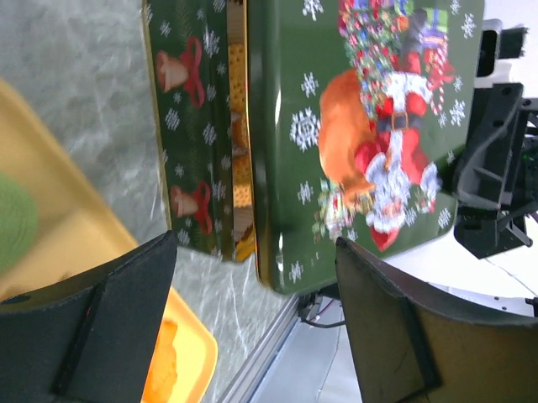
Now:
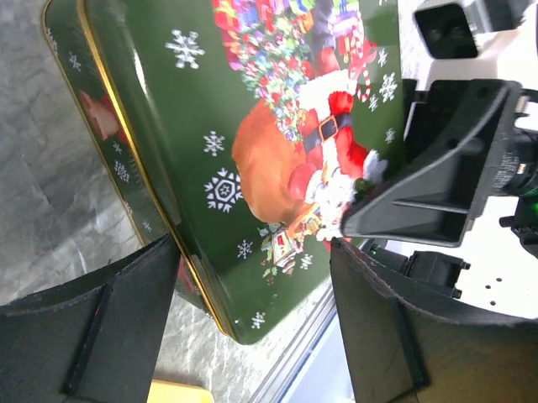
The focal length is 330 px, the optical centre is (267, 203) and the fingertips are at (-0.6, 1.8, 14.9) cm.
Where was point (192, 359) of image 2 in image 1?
[203, 311]
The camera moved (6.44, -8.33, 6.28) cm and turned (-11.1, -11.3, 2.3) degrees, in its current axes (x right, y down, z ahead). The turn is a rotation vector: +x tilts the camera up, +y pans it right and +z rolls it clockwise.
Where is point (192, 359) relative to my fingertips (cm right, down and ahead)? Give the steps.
Same point in image 1: (203, 311)
Lens distortion: small
Corrected for the turn = (203, 311) rotated by (11.1, 11.3, -2.3) degrees = (273, 243)
Shift in y = 243 - 359 = -116 px
Pixels from centre = 243 - 203 = 40 px
Depth = (focal length · move down - pixels from centre · move ahead) / shift = (330 · (-8.33) - 40 · 6.28) / (-116) = (-2748.9 - 251.2) / (-116) = -3000.1 / (-116) = 25.9 cm
Right of the camera ≈ -5.9 cm
Down from the camera ≈ 12.4 cm
Offset = (right, down, depth) - fingertips = (-5.9, 12.4, 25.9) - (-0.6, 1.8, 14.9) = (-5.3, 10.6, 11.0) cm
Between the fingers? no
